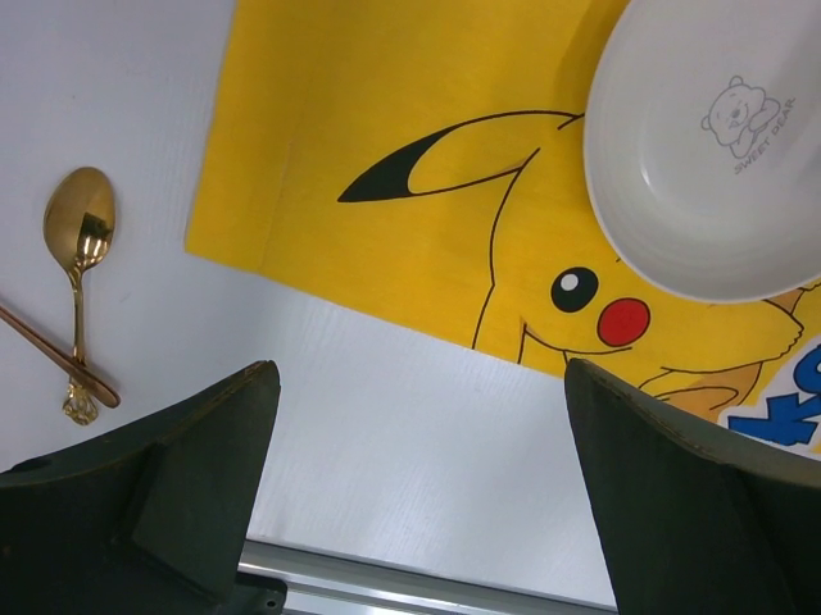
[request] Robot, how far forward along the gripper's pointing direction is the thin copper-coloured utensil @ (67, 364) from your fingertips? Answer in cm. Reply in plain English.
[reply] The fingertips would draw even with the thin copper-coloured utensil @ (67, 364) after a forward move of 8.3 centimeters.
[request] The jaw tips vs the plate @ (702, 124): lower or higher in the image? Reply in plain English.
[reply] The jaw tips are lower in the image.
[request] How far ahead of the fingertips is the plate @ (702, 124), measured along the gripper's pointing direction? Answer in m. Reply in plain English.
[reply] To be level with the plate @ (702, 124), the gripper must still advance 0.170 meters.
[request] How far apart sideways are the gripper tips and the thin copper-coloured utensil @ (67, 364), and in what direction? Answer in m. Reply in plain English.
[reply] The lateral move that lines the hand up with the thin copper-coloured utensil @ (67, 364) is 0.212 meters left.
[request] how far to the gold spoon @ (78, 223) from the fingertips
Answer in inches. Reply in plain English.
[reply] The gold spoon @ (78, 223) sits 8.8 inches from the gripper's fingertips.
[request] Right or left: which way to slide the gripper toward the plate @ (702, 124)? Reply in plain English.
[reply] Compared with the jaws, the plate @ (702, 124) is off to the right.
